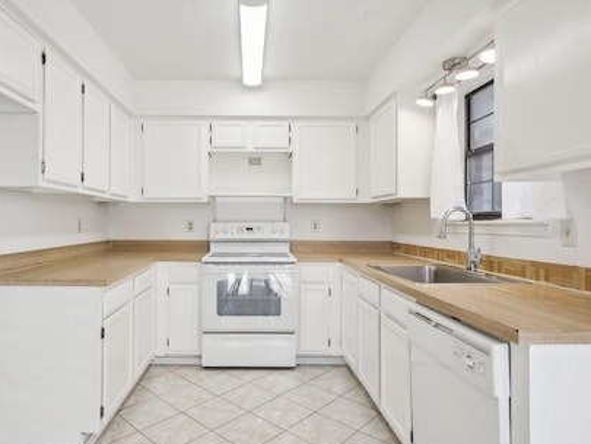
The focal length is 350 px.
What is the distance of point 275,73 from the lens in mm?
2981

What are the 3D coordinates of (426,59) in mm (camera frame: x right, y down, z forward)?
(739, -952, 2144)

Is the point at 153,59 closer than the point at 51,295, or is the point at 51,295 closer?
the point at 51,295

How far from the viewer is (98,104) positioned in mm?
2322

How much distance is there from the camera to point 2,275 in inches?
66.8

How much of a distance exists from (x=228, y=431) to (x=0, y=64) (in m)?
2.15

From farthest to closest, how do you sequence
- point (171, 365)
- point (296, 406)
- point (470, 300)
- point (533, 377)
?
point (171, 365) → point (296, 406) → point (470, 300) → point (533, 377)

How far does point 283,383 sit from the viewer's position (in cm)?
259

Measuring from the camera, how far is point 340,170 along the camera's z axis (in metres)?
3.26

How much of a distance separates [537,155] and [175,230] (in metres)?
2.89

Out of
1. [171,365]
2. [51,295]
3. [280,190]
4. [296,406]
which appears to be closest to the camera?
[51,295]

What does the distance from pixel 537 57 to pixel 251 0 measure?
136 cm

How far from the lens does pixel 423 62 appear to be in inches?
85.9

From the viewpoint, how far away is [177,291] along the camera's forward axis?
9.21 feet

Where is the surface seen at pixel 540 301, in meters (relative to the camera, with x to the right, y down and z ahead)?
(0.88, 0.29, 1.42)

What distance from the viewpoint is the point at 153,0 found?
6.30ft

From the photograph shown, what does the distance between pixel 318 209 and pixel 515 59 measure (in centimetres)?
224

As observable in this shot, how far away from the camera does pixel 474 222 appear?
2169mm

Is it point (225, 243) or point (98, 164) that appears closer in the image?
point (98, 164)

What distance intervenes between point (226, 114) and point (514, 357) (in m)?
2.71

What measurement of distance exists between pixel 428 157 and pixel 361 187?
0.73 metres

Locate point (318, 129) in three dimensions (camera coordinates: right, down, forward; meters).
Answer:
(0.18, -0.85, 3.24)

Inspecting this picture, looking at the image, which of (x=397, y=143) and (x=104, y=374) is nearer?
(x=104, y=374)
